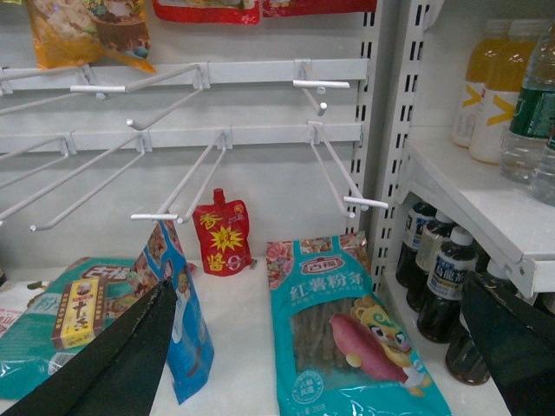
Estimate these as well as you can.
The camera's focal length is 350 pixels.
Please say whether the teal snack bag at column 347, row 339 lies to the right of the robot's hand.

Yes

How far is the teal snack bag at column 347, row 339 from the tool's pointing line, up or down, in the wrist camera image?

Down by 12.3 inches

What distance separates the teal snack bag at column 347, row 339 from the camera?

18.6 inches

